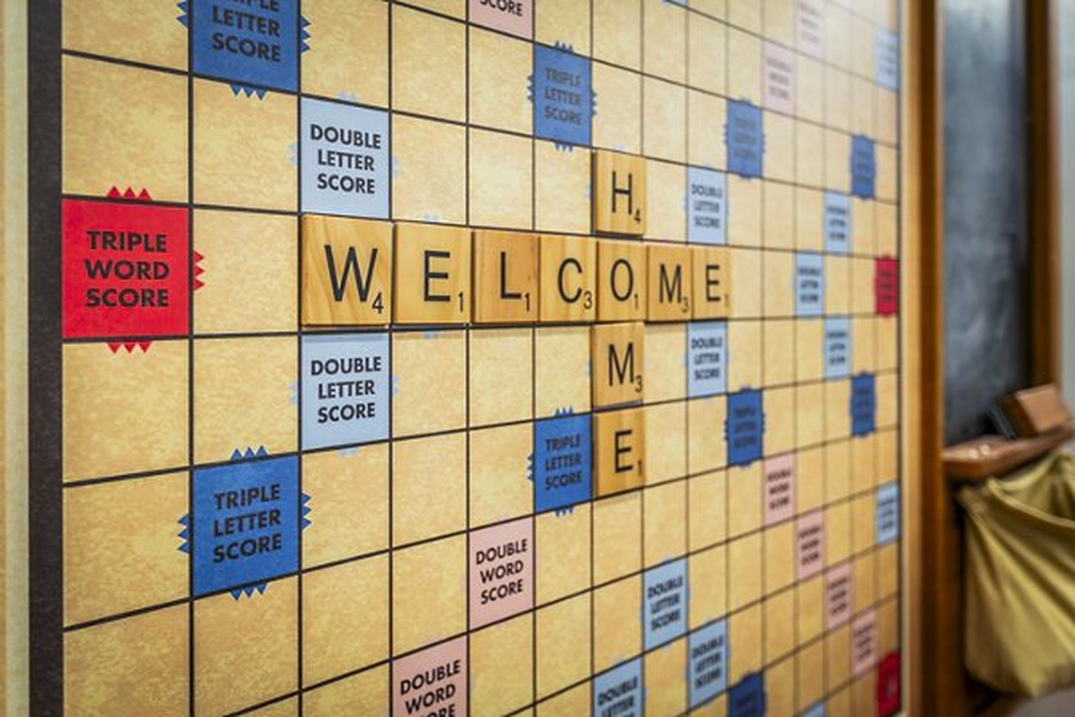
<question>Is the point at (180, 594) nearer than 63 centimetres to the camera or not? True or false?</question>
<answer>false</answer>
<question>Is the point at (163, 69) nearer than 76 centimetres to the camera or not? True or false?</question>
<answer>false</answer>
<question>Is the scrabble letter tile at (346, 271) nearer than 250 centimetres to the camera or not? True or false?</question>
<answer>true</answer>
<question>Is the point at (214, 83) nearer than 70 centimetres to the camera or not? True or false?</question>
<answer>false</answer>
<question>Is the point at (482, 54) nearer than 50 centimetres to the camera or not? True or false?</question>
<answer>false</answer>
